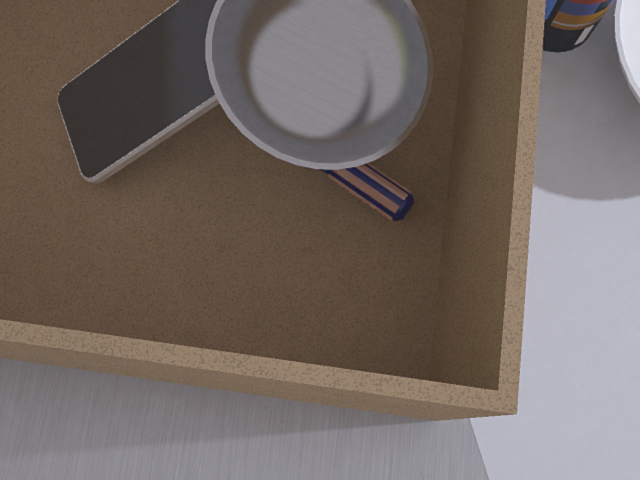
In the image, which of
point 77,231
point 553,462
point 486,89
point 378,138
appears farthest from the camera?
point 77,231

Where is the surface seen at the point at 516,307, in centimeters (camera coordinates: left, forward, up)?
(-6.8, 25.0, -2.3)

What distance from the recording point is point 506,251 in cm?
25.8

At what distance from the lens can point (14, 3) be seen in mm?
468

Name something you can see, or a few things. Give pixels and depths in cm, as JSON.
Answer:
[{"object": "bowl", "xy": [320, 76], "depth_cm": 38.2}]

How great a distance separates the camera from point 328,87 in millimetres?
382

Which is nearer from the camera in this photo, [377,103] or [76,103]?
[377,103]

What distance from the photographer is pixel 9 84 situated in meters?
0.453

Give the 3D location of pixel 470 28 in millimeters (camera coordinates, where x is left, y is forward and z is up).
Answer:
(-91, 433, 127)

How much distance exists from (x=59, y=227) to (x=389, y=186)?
0.647 ft

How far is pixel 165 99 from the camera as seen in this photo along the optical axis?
1.337 feet

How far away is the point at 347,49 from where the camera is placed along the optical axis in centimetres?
38.8

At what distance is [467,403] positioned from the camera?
241 millimetres

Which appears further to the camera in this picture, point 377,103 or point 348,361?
point 348,361

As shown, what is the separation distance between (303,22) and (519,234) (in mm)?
190

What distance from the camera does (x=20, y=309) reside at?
1.367 feet

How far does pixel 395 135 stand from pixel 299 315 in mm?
121

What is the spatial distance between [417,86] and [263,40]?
0.276 ft
